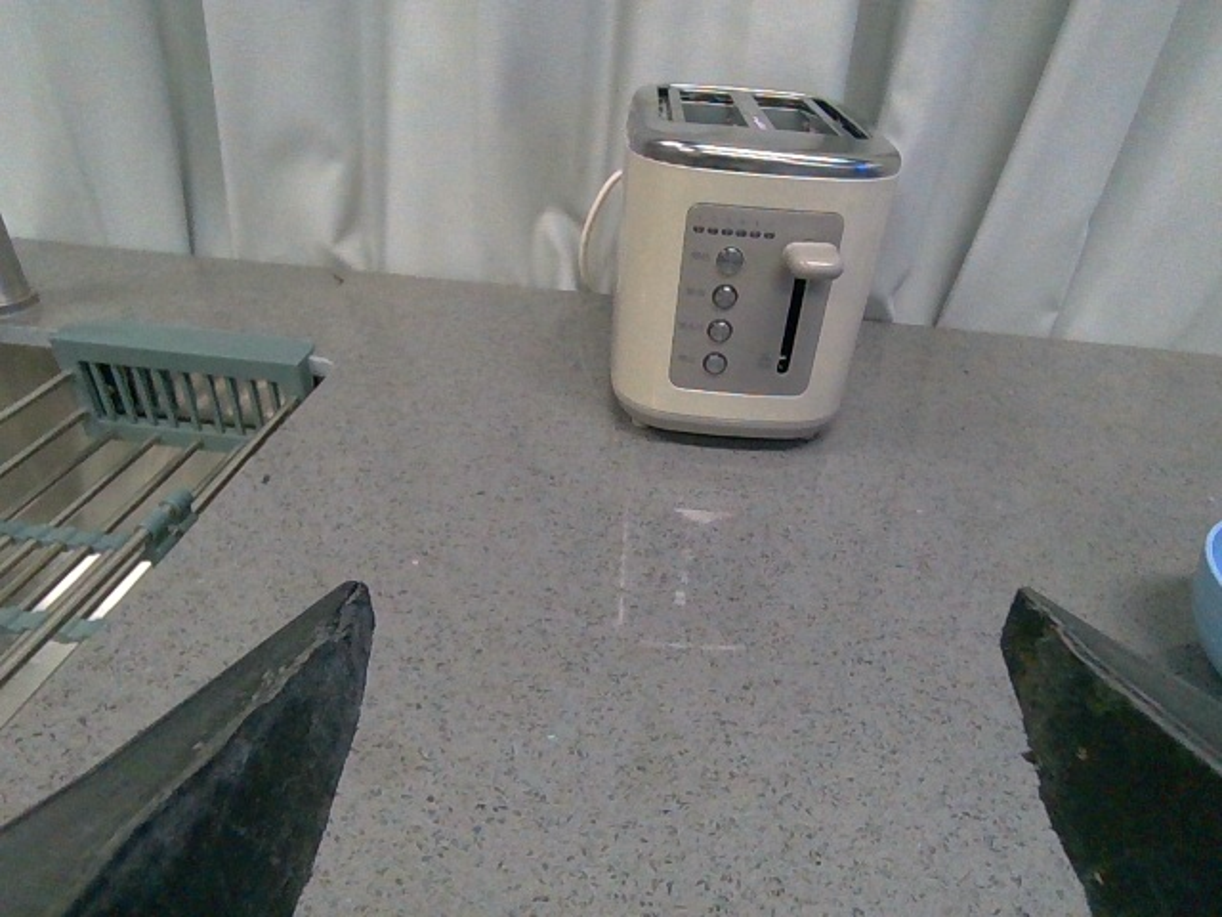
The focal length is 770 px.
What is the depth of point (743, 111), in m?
0.487
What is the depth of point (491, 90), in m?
0.622
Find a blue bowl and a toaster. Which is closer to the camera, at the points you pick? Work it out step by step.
Blue bowl: at (1207, 583), depth: about 34.3 cm
Toaster: at (757, 191), depth: about 39.7 cm
Comparison: 34.3 < 39.7
Closer to the camera: blue bowl
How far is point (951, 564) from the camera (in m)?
0.408
